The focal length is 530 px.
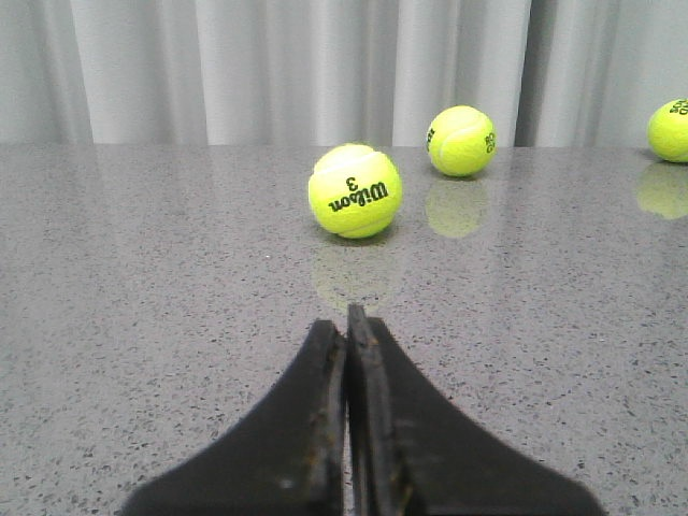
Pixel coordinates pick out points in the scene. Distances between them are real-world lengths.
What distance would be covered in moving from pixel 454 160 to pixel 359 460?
437 millimetres

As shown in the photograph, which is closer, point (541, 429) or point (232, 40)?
point (541, 429)

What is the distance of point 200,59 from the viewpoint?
63.9 centimetres

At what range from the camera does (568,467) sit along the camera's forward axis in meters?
0.196

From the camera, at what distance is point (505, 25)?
60.8 centimetres

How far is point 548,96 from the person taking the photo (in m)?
0.632

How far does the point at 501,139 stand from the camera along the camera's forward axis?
0.657 meters

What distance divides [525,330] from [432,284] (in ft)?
0.215

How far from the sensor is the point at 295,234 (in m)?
0.403

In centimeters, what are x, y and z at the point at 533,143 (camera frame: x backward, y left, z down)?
(-66.1, -23.6, -11.3)

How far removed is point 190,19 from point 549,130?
0.450 meters

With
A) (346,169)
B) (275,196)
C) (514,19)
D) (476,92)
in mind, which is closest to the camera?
(346,169)

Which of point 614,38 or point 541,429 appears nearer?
point 541,429

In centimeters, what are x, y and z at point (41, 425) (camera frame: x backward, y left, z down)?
(-21.9, 12.5, 7.9)

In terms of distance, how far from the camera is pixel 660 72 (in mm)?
619

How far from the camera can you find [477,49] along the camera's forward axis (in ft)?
2.078

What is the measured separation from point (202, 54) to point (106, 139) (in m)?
0.170

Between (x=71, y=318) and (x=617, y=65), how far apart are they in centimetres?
63.8

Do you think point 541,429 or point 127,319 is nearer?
point 541,429

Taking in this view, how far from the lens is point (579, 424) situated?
0.708ft

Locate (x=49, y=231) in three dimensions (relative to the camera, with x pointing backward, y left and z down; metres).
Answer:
(-0.416, 0.231, -0.002)

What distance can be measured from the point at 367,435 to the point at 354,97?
61.0 centimetres

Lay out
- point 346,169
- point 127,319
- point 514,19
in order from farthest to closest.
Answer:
point 514,19
point 346,169
point 127,319
